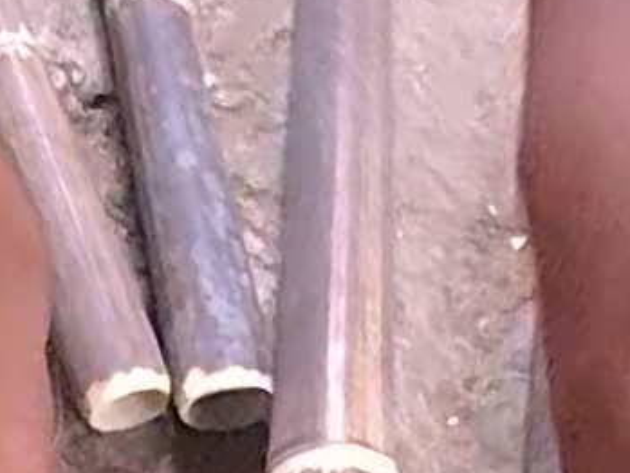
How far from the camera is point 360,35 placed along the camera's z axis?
3.074 ft

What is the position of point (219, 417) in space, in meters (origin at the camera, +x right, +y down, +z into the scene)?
(-0.062, 0.119, 0.761)

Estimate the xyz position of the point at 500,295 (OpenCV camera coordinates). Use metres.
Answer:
(0.135, 0.044, 0.880)

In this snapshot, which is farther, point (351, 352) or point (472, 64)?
point (472, 64)

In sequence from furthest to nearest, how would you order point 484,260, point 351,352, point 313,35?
point 313,35, point 484,260, point 351,352

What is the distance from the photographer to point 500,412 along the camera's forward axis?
818 millimetres

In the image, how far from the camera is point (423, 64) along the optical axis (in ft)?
3.40

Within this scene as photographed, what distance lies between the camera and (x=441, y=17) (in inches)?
42.88

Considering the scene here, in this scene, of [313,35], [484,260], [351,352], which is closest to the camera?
[351,352]

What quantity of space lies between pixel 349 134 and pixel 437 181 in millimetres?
132

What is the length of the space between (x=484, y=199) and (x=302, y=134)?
0.15 metres

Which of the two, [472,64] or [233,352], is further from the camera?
[472,64]

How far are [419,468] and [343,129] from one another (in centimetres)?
24.4

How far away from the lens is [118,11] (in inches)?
37.96

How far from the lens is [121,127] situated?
94.5 centimetres

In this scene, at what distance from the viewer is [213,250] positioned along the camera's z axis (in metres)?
0.80

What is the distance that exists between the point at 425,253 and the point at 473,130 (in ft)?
0.47

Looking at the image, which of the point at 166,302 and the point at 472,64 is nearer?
the point at 166,302

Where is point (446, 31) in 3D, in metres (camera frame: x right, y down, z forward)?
(0.116, -0.183, 1.091)

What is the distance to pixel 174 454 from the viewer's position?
776 mm

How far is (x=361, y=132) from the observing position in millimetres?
852

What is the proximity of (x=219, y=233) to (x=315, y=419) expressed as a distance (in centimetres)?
17.7

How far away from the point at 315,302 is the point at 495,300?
0.19 m
